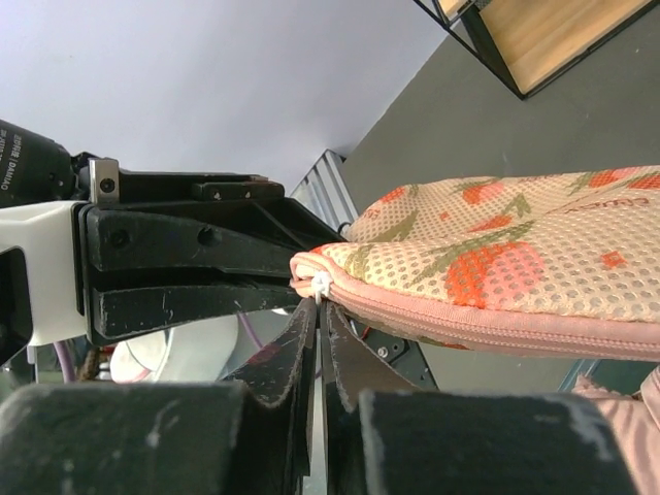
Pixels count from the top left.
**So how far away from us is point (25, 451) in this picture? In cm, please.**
about 3.0 cm

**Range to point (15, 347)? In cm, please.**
about 15.0 cm

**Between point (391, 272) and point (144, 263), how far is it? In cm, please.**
about 9.6 cm

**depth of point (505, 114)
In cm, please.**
about 48.5 cm

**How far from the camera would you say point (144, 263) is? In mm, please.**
about 158 mm

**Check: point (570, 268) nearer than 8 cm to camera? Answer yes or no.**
no

